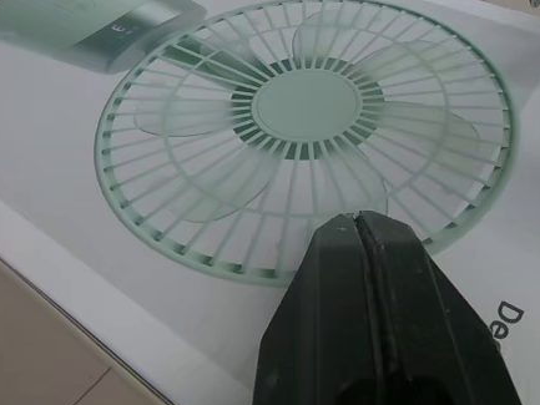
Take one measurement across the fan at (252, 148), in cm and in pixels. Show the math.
Physical size ≈ 10.6 cm
Edge pixels: (100, 182), (506, 93)
Apparent size = sqrt((506 - 100)^2 + (182 - 93)^2) = 416 px
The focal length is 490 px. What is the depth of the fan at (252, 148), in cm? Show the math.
Distance from the camera = focal length * physical size / apparent size = 490 * 10.6 / 416 = 12.5 cm
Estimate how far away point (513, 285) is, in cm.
9.7
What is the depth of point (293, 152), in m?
0.121
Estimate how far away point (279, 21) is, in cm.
15.9
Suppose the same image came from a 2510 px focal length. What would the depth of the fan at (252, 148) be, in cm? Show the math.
Distance from the camera = focal length * physical size / apparent size = 2510 * 10.6 / 416 = 64.0 cm
